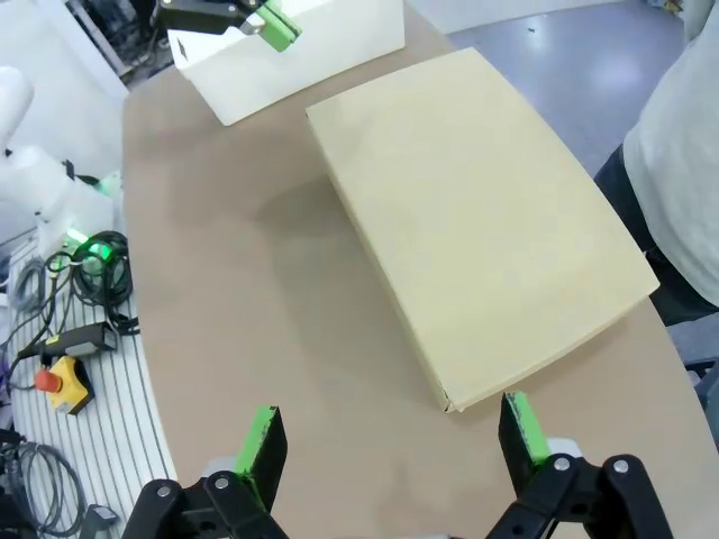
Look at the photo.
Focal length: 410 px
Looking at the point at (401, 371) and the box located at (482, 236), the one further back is the point at (401, 371).
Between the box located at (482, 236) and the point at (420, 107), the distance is 159 mm.
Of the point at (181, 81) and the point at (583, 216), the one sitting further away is the point at (181, 81).
